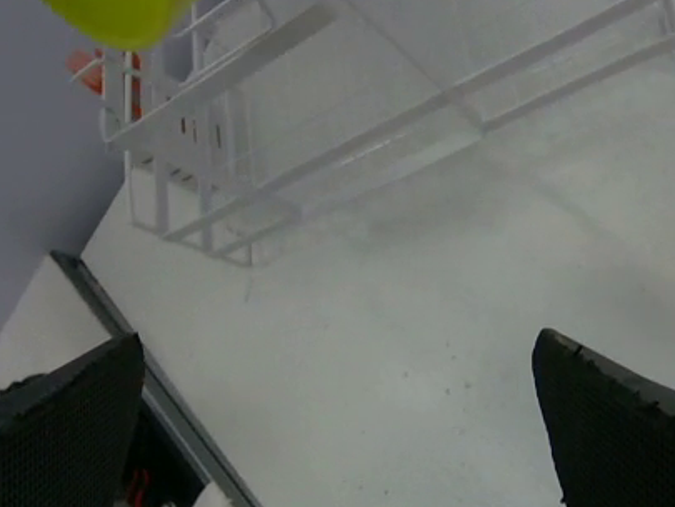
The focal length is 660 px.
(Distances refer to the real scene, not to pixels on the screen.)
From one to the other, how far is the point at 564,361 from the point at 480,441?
336 millimetres

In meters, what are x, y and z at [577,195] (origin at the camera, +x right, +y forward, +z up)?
(0.165, 0.448, 0.040)

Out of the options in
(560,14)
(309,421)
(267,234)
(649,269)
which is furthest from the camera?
(267,234)

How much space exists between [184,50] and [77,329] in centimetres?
32.9

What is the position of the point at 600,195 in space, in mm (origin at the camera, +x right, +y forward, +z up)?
(177, 438, 39)

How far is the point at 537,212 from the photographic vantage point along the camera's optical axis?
1.515 feet

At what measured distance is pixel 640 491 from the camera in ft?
0.32

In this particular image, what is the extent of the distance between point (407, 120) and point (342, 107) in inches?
7.06

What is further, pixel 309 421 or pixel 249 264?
pixel 249 264

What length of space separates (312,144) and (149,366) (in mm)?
276

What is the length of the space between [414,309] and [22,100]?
19.14 inches

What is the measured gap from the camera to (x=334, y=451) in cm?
50.8

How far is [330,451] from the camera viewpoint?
1.674ft

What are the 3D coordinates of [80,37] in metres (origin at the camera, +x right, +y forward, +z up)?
(-0.276, 0.703, 0.232)

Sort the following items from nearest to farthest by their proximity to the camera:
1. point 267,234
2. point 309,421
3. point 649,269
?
point 649,269, point 309,421, point 267,234

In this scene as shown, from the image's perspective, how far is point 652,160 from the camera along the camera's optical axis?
1.390 feet

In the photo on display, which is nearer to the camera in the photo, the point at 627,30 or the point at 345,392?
the point at 627,30

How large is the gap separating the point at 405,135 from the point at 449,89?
143mm

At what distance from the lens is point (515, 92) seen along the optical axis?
1.620ft

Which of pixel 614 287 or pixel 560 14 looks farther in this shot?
pixel 560 14

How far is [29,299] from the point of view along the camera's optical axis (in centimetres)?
80.6

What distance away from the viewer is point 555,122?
0.47 meters

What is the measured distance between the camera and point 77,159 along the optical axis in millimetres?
768
